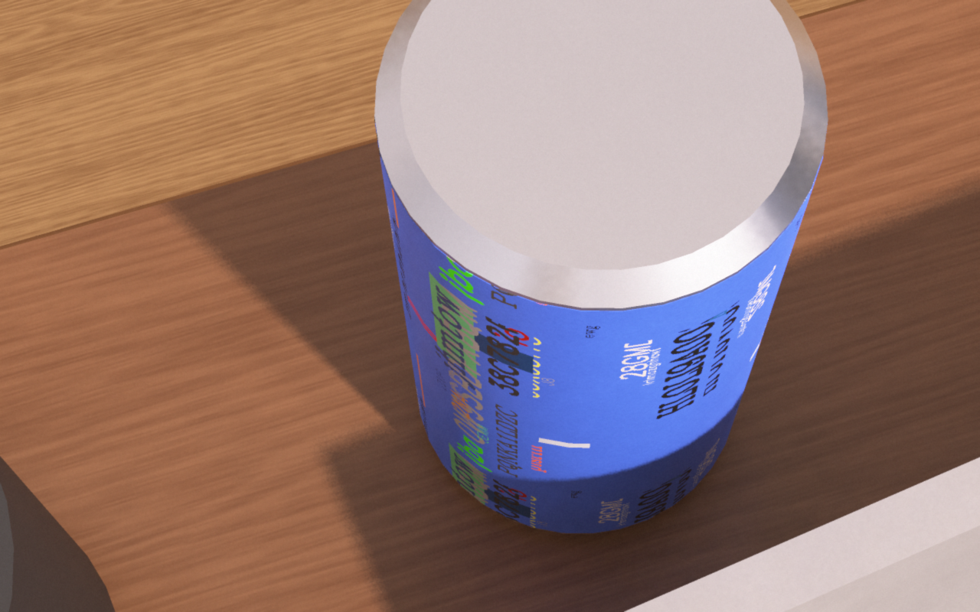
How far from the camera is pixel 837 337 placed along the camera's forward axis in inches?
14.34

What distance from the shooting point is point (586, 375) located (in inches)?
10.36

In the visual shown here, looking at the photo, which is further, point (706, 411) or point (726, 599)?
point (706, 411)

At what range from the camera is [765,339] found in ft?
1.195

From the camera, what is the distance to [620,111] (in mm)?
247

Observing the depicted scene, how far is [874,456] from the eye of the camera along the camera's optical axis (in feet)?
1.160

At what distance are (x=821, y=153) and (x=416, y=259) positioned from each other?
0.201 ft

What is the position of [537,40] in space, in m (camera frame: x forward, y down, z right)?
(0.252, -0.039, 0.007)

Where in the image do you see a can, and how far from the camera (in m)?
[592, 236], 0.239 m

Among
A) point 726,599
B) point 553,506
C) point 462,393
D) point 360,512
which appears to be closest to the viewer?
point 726,599

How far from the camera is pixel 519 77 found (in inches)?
9.82

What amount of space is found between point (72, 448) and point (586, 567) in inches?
4.27

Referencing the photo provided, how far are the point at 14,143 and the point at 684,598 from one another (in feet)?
4.140

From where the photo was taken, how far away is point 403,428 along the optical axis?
35.8cm

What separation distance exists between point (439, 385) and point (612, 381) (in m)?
0.047

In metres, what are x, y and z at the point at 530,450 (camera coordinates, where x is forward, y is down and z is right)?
(0.301, 0.025, 0.007)

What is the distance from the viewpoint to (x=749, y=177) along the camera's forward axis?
243mm

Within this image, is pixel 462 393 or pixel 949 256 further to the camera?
pixel 949 256
